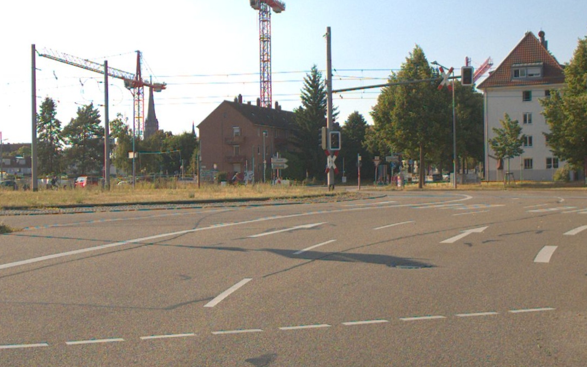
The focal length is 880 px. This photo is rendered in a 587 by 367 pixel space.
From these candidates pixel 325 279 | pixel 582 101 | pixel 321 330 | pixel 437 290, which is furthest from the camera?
pixel 582 101

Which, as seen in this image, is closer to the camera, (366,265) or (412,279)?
(412,279)

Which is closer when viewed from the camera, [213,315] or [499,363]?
[499,363]

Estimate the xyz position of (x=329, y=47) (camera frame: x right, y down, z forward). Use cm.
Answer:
(198, -709, 4858)

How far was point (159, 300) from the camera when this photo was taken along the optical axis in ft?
34.4

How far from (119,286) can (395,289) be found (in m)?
3.64

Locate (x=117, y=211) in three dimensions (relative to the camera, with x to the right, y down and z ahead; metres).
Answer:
(-5.97, 0.89, 29.71)

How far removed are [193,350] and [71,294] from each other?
13.0 ft

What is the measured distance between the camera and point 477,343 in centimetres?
807

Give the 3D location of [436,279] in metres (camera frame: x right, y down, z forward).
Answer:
(2.01, 1.29, 12.59)

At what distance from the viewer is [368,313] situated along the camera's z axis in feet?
32.2

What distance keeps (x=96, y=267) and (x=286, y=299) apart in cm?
463

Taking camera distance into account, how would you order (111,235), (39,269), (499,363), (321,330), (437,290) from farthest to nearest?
(111,235) → (39,269) → (437,290) → (321,330) → (499,363)

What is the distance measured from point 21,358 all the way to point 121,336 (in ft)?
3.99

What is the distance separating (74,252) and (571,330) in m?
10.0

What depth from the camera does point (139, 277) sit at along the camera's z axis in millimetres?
12623

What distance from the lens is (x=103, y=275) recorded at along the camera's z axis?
42.6 ft

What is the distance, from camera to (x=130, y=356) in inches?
288

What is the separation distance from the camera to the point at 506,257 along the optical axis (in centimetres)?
1548

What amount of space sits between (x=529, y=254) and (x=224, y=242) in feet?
20.1

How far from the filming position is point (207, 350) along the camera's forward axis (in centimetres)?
768

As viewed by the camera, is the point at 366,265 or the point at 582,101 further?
the point at 582,101

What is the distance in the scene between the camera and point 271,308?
9979 millimetres
